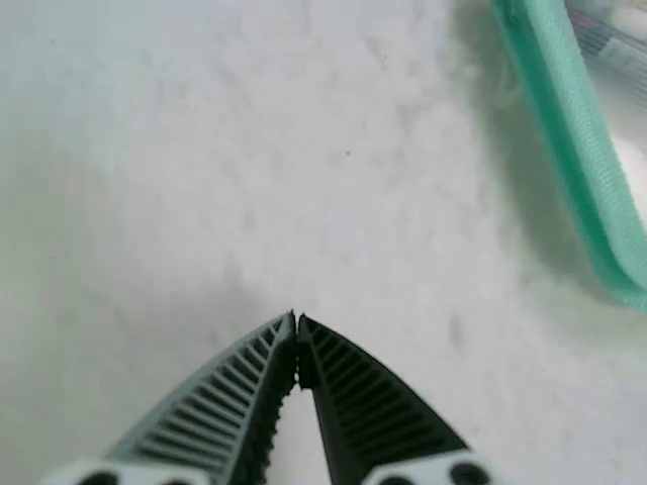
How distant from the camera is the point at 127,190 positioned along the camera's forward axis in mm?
178

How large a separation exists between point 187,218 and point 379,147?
7.9 cm

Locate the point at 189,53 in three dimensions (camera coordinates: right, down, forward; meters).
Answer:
(-0.054, -0.077, 0.187)

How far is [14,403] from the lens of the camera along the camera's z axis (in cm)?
16.6

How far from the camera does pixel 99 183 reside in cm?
17.9

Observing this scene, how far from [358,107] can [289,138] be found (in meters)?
0.030

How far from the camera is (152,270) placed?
0.560ft

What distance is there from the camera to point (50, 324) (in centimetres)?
17.1

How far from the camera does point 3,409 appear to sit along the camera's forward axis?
16.6 centimetres

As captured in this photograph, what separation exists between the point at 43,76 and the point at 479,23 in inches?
7.07

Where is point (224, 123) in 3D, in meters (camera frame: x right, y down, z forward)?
(-0.039, -0.047, 0.181)

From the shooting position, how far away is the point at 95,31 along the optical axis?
192mm

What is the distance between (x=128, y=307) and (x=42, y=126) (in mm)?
84

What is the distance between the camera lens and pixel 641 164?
0.161 metres

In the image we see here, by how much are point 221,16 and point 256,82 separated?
0.032 metres

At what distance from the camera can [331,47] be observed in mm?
185

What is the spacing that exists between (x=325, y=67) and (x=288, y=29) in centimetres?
2.2

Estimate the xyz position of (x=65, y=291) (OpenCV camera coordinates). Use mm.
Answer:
(-97, 19, 173)
